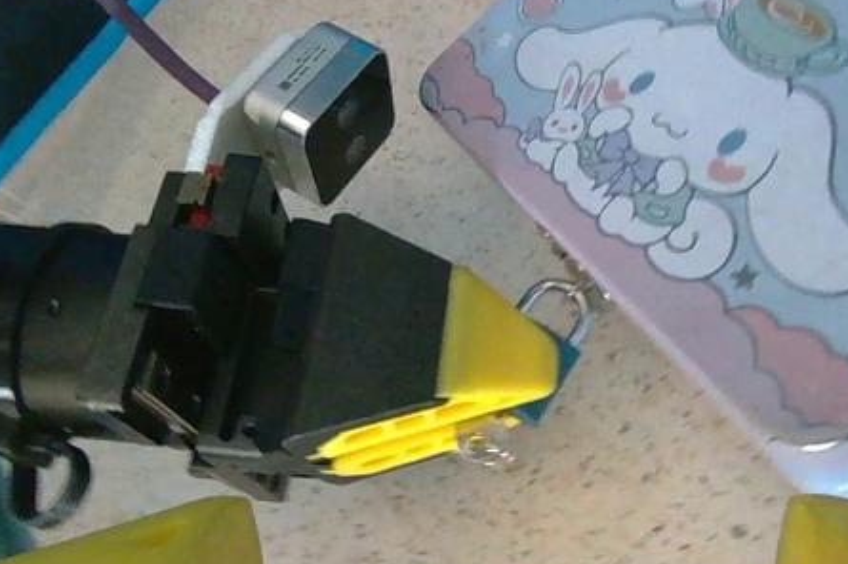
**By how much should the gripper move forward to bring its tips level with the pastel cartoon tin box seen at column 791, row 117 (cm)?**
Roughly 11 cm ahead of the tips.

**do i go right to grab the pastel cartoon tin box seen at column 791, row 117?**
Yes

**Q: Based on the wrist camera image, which vertical direction must the end effector shift to point directly at the pastel cartoon tin box seen at column 791, row 117?**
Up in the wrist-cam view.

